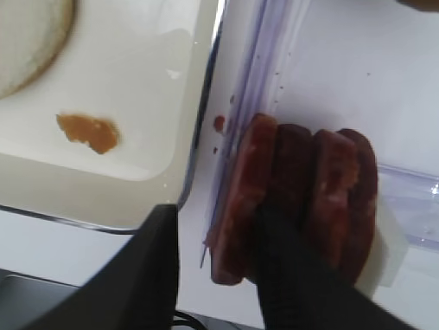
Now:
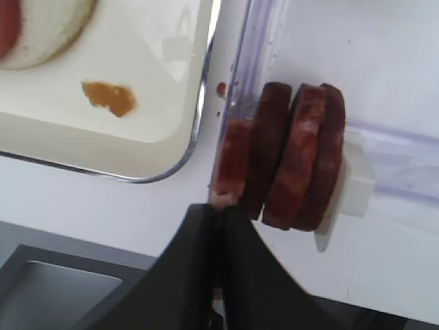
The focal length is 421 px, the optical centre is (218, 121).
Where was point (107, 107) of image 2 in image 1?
[86, 143]
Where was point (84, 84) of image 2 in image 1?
[59, 117]
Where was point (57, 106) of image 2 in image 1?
[29, 139]
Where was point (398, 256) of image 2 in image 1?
[413, 305]
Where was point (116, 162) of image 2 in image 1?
[97, 207]
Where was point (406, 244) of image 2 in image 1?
[423, 293]
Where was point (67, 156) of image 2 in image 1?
[40, 201]
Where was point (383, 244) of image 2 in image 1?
[397, 293]
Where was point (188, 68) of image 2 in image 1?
[182, 101]
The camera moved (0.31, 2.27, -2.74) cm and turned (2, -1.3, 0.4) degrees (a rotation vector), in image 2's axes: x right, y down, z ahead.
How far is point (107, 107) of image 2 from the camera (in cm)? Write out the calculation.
Same point in image 1: (86, 143)
Lens distortion: small
With the camera's turn undone = (86, 143) rotated by (-2, 1.3, -0.4) degrees = (96, 158)
Disparity in y = 158 - 107 = 51 px
Pixels from centre = 158 - 121 = 37 px
Depth = (focal length * move down - pixels from centre * move ahead) / disparity = (421 * 2.27 - 37 * (-2.74)) / 51 = (955.67 - (-101.38)) / 51 = 1057.05 / 51 = 20.7 cm
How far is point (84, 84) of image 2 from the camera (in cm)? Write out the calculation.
Same point in image 1: (59, 117)
Lens distortion: small
With the camera's turn undone = (59, 117) rotated by (-2, 1.3, -0.4) degrees = (70, 133)
Disparity in y = 133 - 84 = 49 px
Pixels from centre = 133 - 121 = 12 px
Depth = (focal length * move down - pixels from centre * move ahead) / disparity = (421 * 2.27 - 12 * (-2.74)) / 49 = (955.67 - (-32.88)) / 49 = 988.55 / 49 = 20.2 cm
